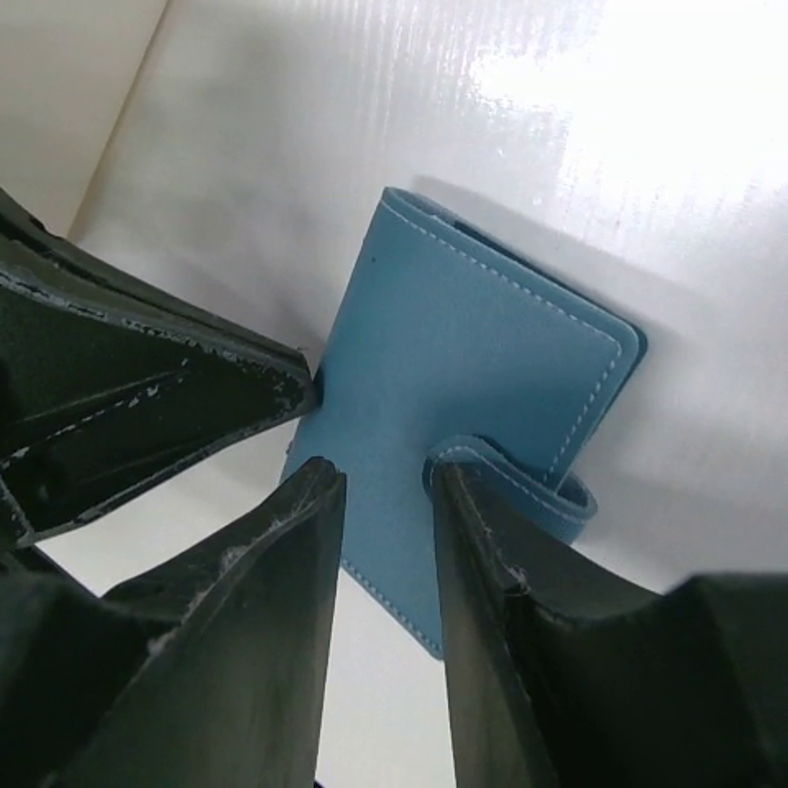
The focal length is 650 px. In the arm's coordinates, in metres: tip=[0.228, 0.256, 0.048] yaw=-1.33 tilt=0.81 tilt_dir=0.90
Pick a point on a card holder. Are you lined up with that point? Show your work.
Card holder: at (462, 357)
Spot straight below the gripper: (436, 442)
Offset right in the image ≈ 0.007 m
Offset up in the image ≈ 0.023 m
Image right, in the arm's axes = (cos(yaw), sin(yaw)) = (cos(-1.33), sin(-1.33)) = (0.238, -0.971)
Image up, in the arm's axes = (-sin(yaw), cos(yaw)) = (0.971, 0.238)
Move = offset right × image right + offset up × image up = 0.007 × (0.238, -0.971) + 0.023 × (0.971, 0.238) = (0.024, -0.001) m
New position = tip + move = (0.228, 0.256) + (0.024, -0.001) = (0.252, 0.255) m
Distance to move = √(0.024² + (-0.001)²) = 0.024 m
Lined up (within 0.02 m)? 0.024 ≥ 0.02, so no
